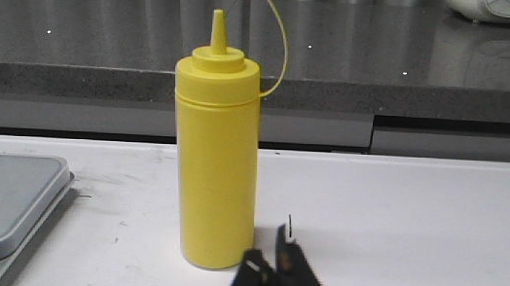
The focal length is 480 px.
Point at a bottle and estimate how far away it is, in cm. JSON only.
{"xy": [219, 95], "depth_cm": 32.5}
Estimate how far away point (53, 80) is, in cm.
56.5
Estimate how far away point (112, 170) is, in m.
0.535
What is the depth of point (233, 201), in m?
0.368
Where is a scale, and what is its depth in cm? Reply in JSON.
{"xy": [7, 193], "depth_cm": 41.5}
